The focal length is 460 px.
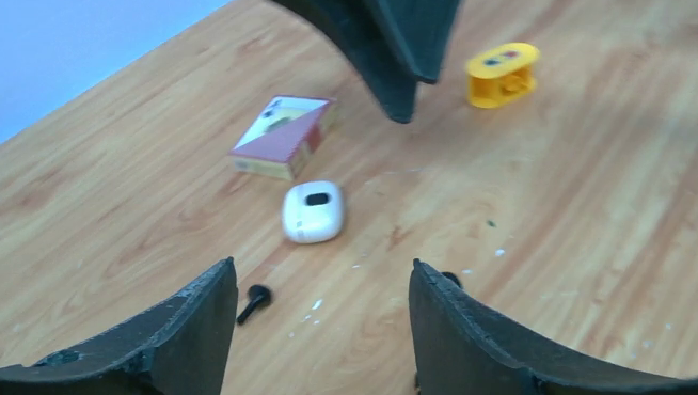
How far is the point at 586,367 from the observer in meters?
0.074

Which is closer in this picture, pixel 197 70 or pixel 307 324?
pixel 307 324

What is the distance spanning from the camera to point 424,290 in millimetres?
126

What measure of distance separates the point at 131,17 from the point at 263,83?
0.259 m

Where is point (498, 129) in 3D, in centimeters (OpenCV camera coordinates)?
(12.4, -5.6, 39.1)

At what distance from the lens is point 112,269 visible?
365 millimetres

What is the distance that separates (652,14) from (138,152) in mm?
532

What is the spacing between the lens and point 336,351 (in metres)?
0.279

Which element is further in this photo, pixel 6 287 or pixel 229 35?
pixel 229 35

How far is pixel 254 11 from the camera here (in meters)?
0.670

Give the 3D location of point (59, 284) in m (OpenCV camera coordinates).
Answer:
(-0.239, 0.072, 0.365)

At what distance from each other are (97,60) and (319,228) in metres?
0.479

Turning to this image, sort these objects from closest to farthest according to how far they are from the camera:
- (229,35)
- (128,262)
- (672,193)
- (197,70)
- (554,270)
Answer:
(554,270) < (672,193) < (128,262) < (197,70) < (229,35)

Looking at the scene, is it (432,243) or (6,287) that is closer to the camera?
(432,243)

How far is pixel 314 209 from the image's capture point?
0.335 meters

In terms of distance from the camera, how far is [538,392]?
2.45 inches

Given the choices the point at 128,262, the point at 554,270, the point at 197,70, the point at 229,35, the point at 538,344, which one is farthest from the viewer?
the point at 229,35

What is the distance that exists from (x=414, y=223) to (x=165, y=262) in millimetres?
197

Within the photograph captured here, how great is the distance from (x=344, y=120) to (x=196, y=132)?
158 millimetres

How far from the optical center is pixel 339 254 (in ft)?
1.088

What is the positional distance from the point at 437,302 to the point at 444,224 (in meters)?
0.225

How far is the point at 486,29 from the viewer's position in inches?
19.95

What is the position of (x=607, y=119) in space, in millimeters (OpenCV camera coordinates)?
(205, -62, 375)
